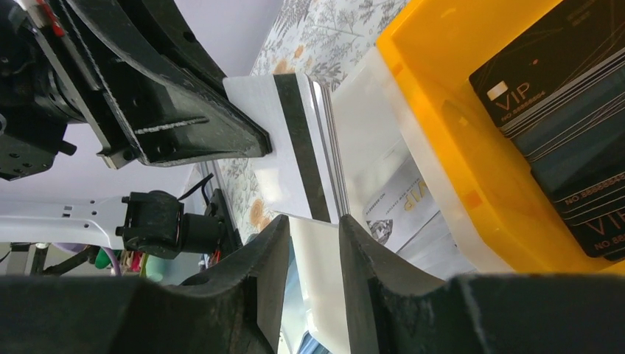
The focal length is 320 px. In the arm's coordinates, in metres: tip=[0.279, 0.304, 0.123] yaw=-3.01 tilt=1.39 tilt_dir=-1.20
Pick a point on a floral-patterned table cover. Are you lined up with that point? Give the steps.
Floral-patterned table cover: at (324, 33)
Spot straight below the gripper: (442, 246)
Error right in the image: about -0.119 m
Error up in the image: about 0.294 m
Image right, in the arm's axes = (cos(yaw), sin(yaw)) = (cos(-3.01), sin(-3.01)) = (-0.991, -0.131)
Image up, in the arm's axes = (-sin(yaw), cos(yaw)) = (0.131, -0.991)
Move = error right * image right + error up * image up = -0.119 * (-0.991, -0.131) + 0.294 * (0.131, -0.991) = (0.156, -0.276) m
New position = tip + move = (0.279, 0.304) + (0.156, -0.276) = (0.435, 0.028) m
Length of the move = sqrt(0.156^2 + (-0.276)^2) = 0.317 m
Lined up (within 0.02 m)? 0.317 >= 0.02, so no
